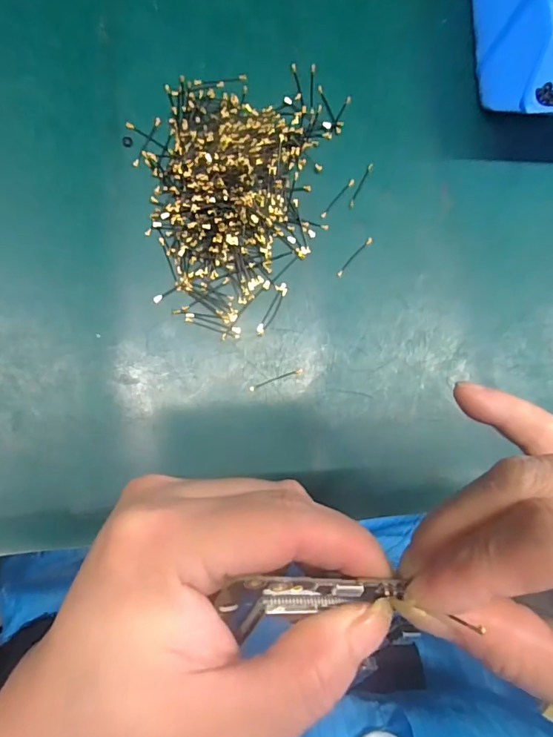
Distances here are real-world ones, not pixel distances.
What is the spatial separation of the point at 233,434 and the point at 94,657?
127mm

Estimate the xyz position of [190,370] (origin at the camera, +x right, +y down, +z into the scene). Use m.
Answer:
(-0.041, 0.001, 0.222)

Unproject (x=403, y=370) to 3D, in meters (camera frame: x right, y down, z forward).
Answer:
(0.065, 0.001, 0.238)

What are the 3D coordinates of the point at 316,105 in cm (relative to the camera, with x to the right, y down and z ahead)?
(2.1, -13.7, 24.2)

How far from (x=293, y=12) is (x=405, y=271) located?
0.153 metres

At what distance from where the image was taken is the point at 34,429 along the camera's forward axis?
213mm

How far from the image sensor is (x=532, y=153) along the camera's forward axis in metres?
0.263

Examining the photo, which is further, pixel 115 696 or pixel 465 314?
pixel 465 314

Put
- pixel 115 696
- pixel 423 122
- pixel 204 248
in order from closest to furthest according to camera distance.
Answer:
pixel 115 696 < pixel 204 248 < pixel 423 122

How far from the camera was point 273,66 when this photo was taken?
0.242 meters

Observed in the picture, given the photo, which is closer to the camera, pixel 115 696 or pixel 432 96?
pixel 115 696

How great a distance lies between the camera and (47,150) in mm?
224

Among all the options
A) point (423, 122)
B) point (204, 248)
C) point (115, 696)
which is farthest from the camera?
point (423, 122)

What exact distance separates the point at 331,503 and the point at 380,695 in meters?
0.079

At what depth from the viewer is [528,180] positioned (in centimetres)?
26.5

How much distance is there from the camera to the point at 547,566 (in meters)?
0.098

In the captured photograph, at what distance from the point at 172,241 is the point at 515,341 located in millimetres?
185

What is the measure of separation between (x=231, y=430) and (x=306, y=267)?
9.0 cm

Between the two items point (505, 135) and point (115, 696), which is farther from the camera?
point (505, 135)

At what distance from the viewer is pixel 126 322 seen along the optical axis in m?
0.220

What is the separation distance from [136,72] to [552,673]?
0.944 ft

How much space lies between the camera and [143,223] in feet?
0.731

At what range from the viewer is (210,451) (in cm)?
22.3
